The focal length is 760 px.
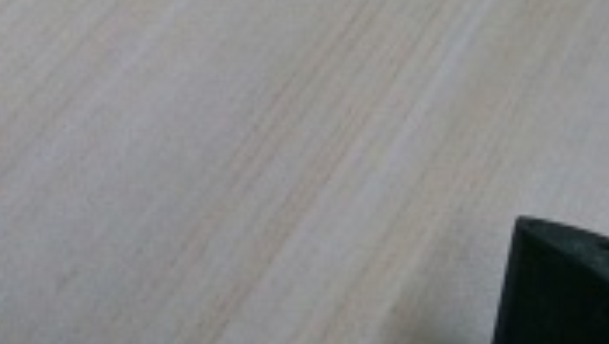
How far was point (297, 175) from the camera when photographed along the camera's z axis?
0.121 metres

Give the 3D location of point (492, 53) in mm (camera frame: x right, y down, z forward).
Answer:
(31, -20, 142)

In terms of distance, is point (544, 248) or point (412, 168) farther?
point (412, 168)

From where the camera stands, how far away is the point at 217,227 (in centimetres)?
11.3

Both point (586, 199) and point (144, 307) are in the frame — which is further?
point (586, 199)

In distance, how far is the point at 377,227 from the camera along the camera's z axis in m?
0.119

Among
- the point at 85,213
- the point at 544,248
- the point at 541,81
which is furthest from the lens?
the point at 541,81

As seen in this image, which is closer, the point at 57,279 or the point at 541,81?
the point at 57,279

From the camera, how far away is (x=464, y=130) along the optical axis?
132 mm

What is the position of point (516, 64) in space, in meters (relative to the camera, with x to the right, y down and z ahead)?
(0.035, -0.018, 0.141)

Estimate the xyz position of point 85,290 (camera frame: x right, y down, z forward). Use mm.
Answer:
(-31, 17, 104)

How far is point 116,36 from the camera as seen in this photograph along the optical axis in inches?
5.04

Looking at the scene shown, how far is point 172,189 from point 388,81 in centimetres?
4.2

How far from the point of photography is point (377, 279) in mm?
114

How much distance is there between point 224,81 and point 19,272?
0.154ft

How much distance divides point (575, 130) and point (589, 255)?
0.055 m

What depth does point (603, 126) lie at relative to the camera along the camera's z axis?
138 millimetres

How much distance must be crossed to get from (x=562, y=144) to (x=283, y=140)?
4.5 centimetres

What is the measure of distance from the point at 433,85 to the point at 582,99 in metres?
0.025

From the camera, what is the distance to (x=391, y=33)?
0.140 metres

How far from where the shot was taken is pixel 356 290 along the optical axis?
113 mm

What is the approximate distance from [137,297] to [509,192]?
60 mm

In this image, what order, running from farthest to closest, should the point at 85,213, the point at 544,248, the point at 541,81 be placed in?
the point at 541,81, the point at 85,213, the point at 544,248
